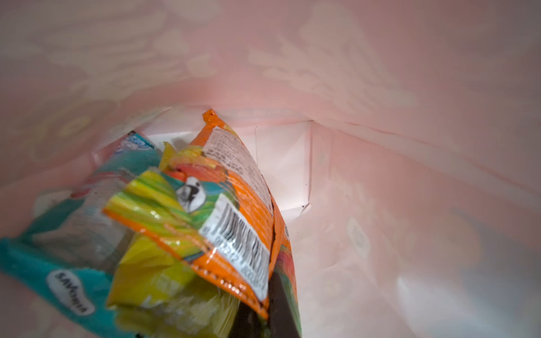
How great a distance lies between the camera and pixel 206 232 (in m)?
0.06

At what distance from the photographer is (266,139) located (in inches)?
9.29

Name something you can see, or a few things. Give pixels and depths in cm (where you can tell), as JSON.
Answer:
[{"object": "orange packet", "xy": [234, 210], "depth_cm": 7.2}, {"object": "teal packet", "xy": [58, 263]}, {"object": "yellow packet", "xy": [152, 278]}, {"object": "bag", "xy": [380, 175]}]

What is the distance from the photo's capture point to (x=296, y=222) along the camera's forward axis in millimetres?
252

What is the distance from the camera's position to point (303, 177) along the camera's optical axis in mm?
264

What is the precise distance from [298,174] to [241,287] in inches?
8.17

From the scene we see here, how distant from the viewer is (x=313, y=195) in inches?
10.51

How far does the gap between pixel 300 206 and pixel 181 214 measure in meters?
0.22

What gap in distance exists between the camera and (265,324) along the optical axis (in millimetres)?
63

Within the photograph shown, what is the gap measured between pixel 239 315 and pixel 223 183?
4.6cm

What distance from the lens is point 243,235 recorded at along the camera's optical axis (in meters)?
0.07

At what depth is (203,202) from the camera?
0.07m

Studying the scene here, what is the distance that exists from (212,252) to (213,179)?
0.086ft

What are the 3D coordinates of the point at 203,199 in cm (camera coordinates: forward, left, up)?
(6.8, 2.3, -0.7)

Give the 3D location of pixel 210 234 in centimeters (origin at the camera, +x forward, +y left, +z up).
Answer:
(6.4, 1.9, -1.8)
